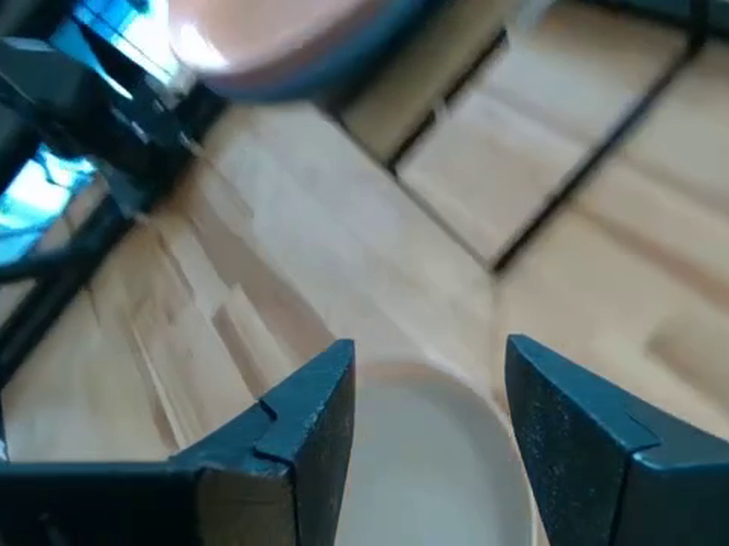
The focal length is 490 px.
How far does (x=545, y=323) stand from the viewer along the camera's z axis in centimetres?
30.4

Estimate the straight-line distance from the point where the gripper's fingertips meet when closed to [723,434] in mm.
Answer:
217

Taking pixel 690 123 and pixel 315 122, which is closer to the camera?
pixel 690 123

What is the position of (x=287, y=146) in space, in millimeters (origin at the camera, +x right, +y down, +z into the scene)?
(-79, -131, 512)

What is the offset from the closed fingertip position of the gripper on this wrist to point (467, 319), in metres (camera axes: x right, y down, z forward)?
(0.055, 0.013, 0.226)

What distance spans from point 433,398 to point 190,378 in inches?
9.89

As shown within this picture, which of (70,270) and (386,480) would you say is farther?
(70,270)

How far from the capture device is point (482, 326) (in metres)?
0.327

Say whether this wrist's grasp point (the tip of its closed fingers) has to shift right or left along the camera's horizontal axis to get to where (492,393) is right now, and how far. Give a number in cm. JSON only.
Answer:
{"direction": "right", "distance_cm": 6.6}

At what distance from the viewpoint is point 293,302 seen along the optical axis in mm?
428

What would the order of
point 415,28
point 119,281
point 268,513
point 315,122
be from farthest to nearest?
point 119,281, point 315,122, point 415,28, point 268,513

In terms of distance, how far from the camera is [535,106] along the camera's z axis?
365 millimetres

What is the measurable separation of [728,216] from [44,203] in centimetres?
87.7

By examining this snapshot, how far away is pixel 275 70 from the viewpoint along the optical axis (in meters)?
0.215

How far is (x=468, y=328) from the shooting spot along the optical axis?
1.086 ft

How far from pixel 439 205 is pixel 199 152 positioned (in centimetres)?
35.0

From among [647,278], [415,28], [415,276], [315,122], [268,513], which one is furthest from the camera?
[315,122]

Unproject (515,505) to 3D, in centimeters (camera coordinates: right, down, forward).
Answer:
(8.7, 13.4, 27.6)

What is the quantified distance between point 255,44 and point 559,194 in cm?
21.3

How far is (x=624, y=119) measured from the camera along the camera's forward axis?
322 millimetres

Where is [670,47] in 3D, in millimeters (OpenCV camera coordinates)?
(207, -152, 321)

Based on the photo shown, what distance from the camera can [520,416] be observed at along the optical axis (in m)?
0.093

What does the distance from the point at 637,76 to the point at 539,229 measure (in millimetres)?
126

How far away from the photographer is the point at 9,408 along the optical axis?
628 mm

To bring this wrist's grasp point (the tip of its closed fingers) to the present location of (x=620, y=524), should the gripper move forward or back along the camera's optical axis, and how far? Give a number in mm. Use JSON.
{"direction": "back", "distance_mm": 47}

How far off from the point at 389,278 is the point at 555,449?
304mm
